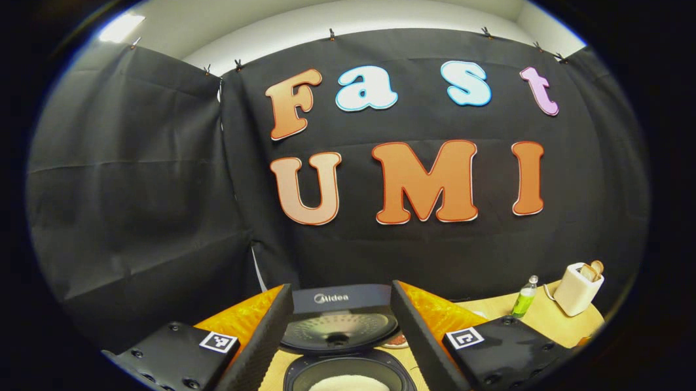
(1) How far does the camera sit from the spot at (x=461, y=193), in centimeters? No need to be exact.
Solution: 62 cm
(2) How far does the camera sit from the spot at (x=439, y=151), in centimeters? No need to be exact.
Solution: 63 cm
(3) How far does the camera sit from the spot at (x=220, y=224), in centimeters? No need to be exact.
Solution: 79 cm
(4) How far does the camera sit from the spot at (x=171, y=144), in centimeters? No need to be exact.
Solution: 58 cm
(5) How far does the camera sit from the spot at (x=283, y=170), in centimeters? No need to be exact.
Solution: 85 cm
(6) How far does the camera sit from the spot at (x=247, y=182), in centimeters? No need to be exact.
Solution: 93 cm
